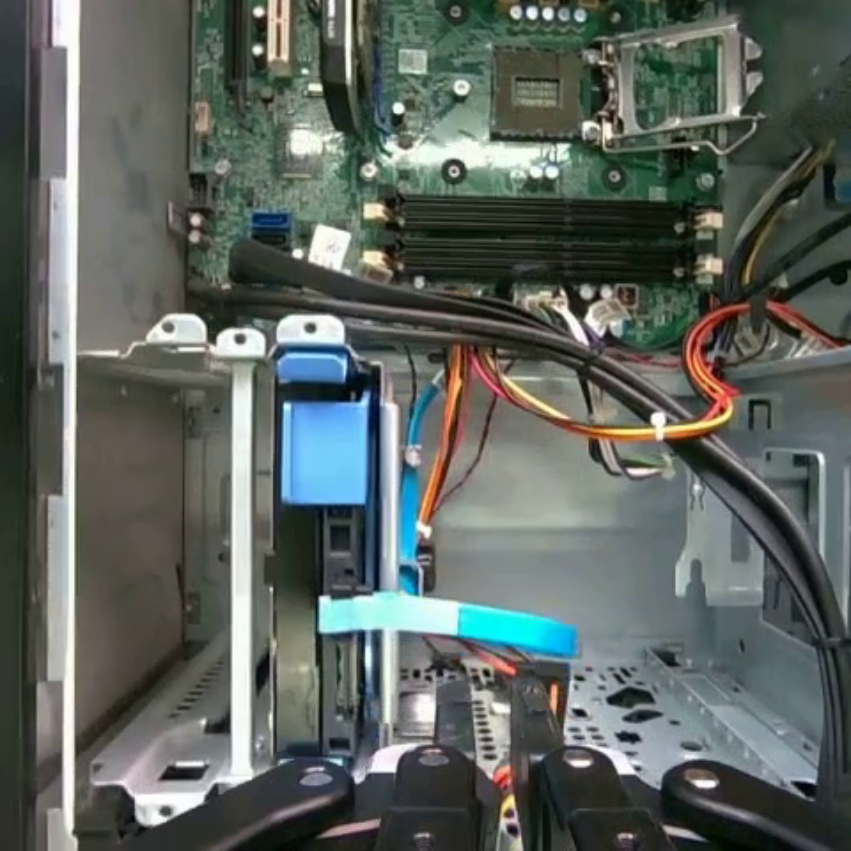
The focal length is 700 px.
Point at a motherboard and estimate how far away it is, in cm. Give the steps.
Location: (408, 142)
Edge pixels: (191, 169), (721, 175)
Size in the image = sqrt((721 - 191)^2 + (175 - 169)^2) = 530 px
True size: about 24.5 cm
Distance = focal length * true size / size in the image = 700 * 24.5 / 530 = 32.4 cm
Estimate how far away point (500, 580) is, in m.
0.341
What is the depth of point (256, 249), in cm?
25.5
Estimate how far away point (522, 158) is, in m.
0.324
